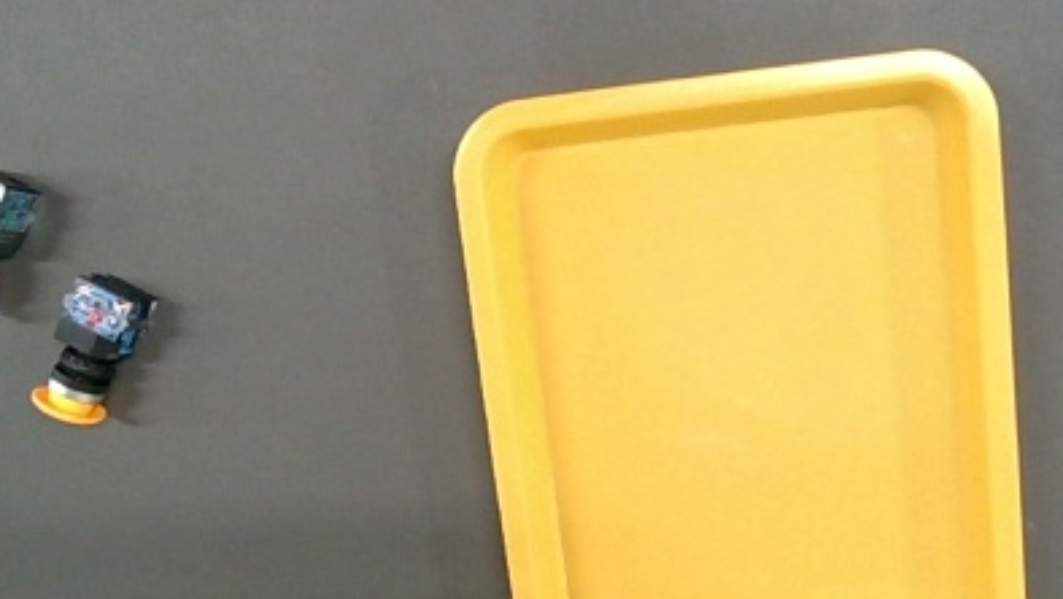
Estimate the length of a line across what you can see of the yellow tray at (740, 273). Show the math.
True size: about 26.6 cm
Opposite edges: (489, 414), (1010, 370)
Size in pixels = sqrt((1010 - 489)^2 + (414 - 370)^2) = 523 px
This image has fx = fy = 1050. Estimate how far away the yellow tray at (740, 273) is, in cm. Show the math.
Distance from the camera = focal length * true size / size in pixels = 1050 * 26.6 / 523 = 53.4 cm
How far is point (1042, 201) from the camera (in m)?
0.525
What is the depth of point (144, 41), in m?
0.559
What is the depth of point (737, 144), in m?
0.532
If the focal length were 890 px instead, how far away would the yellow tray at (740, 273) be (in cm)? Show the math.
Distance from the camera = focal length * true size / size in pixels = 890 * 26.6 / 523 = 45.3 cm
